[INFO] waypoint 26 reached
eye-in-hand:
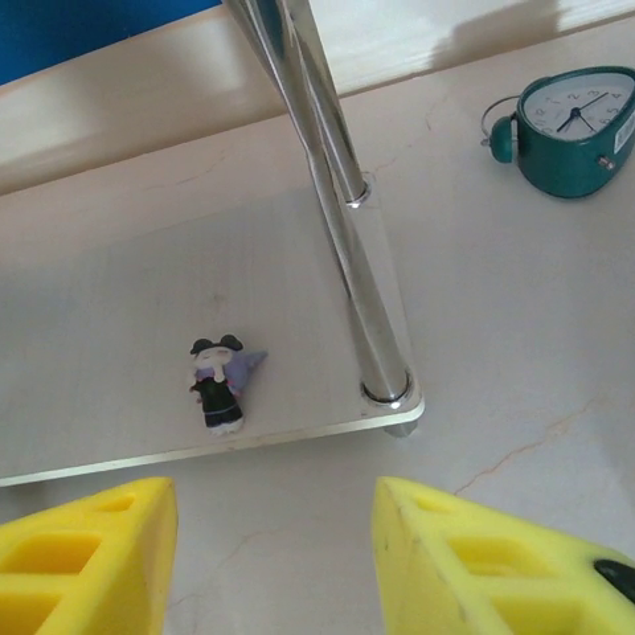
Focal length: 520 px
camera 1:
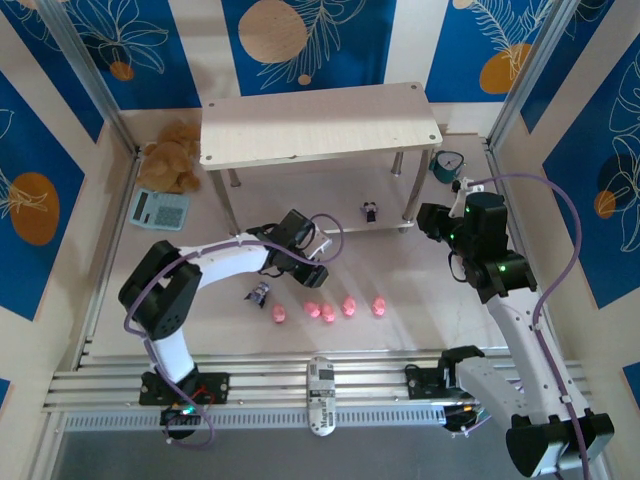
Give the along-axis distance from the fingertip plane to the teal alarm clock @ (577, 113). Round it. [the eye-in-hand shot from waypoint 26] Approx. 33 centimeters.
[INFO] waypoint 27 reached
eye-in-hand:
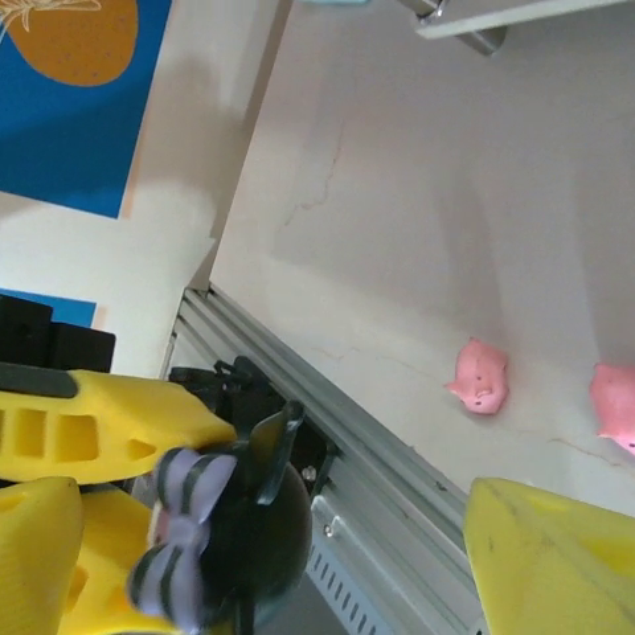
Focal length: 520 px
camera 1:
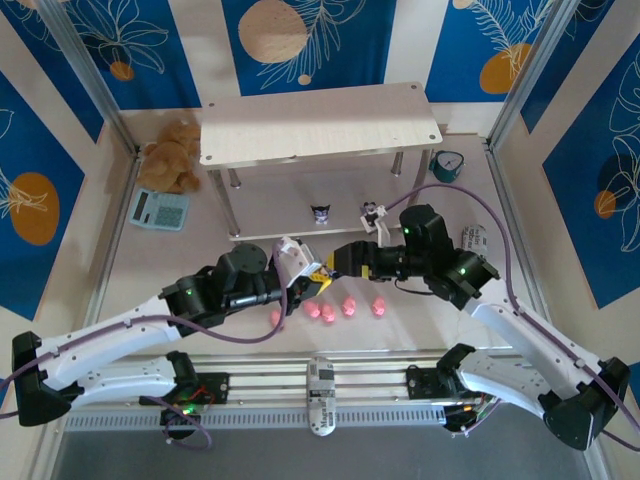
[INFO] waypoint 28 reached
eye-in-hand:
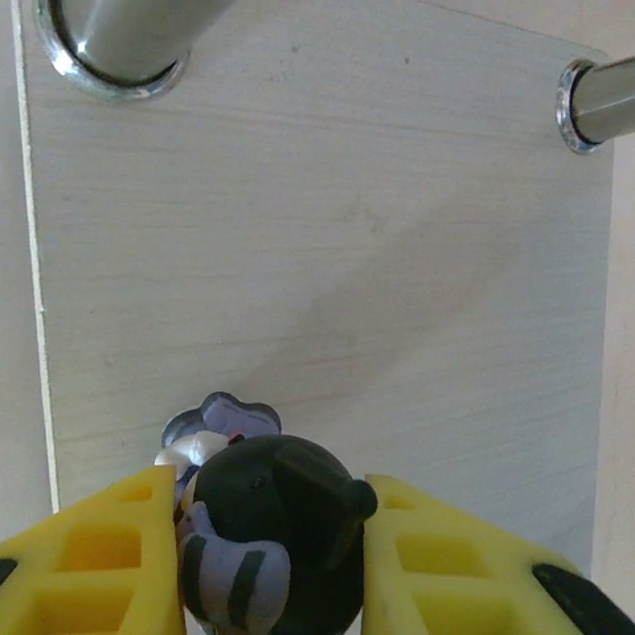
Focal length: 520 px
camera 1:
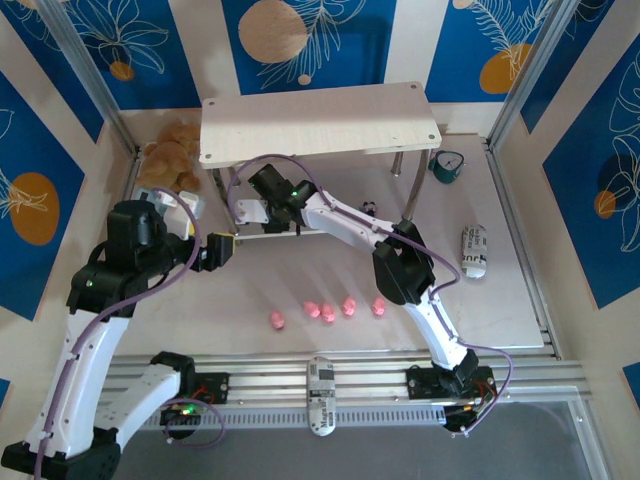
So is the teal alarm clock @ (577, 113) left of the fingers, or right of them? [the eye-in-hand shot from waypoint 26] Pretty sure it's right.
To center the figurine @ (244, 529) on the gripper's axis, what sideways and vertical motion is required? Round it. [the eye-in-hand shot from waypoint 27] Shift it 1 centimeter left and 1 centimeter down.
